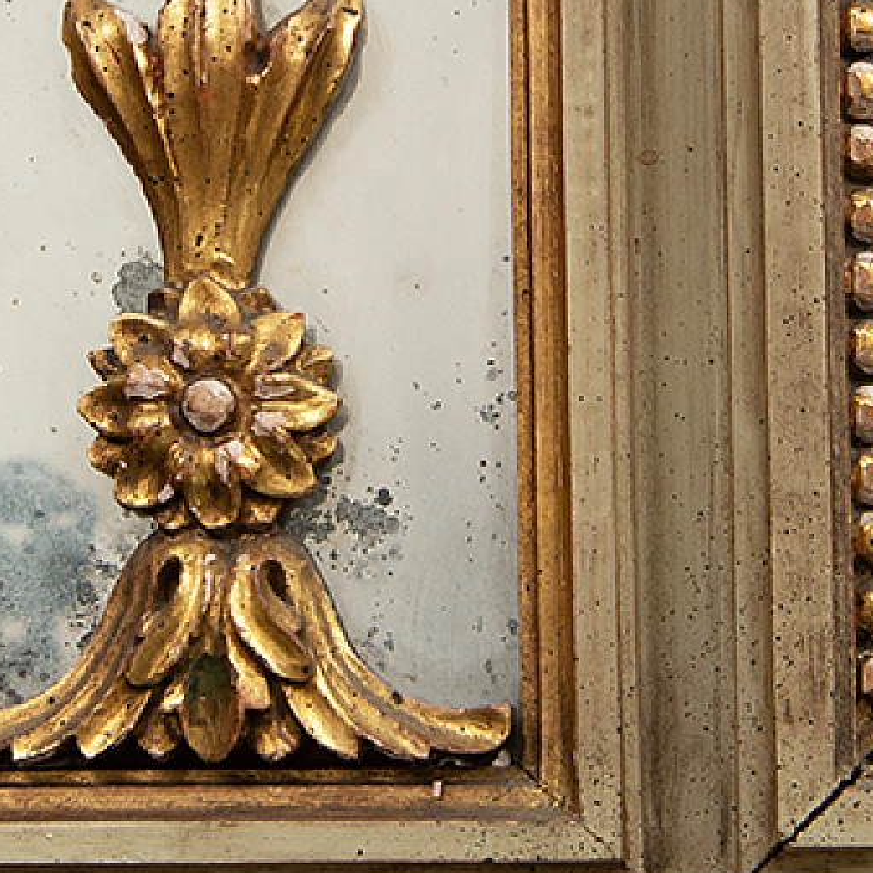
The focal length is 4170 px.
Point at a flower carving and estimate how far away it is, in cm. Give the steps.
Location: (212, 405)
Endpoints: (117, 498), (302, 319)
Size in pixels = sqrt((302 - 117)**2 + (498 - 319)**2) = 257 px
Real size ~ 5.1 cm
Depth = focal length * real size / size in pixels = 4170 * 5.1 / 257 = 82.8 cm
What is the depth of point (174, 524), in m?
0.822
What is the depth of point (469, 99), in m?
0.832
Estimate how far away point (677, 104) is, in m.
0.833
